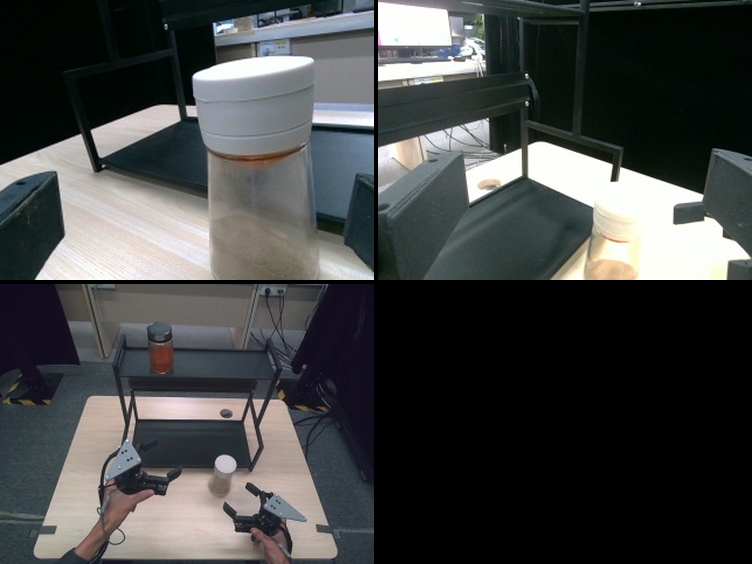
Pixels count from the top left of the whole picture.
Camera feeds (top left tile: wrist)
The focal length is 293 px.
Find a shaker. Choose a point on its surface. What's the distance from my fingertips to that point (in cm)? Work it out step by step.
Where the fingertips would meet: at (198, 178), depth ≈ 11.2 cm
Shaker: at (259, 181), depth ≈ 14.3 cm
Forward = object depth - fingertip depth = 14.3 - 11.2 = 3.1 cm
Right of the fingertips ≈ 3.2 cm
Down from the fingertips ≈ 0.4 cm
Distance = √(forward² + right² + down²) = √(3.1² + 3.2² + 0.4²) = 4.5 cm
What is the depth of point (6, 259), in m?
0.065
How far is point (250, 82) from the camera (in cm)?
12.2
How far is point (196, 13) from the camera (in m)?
0.412
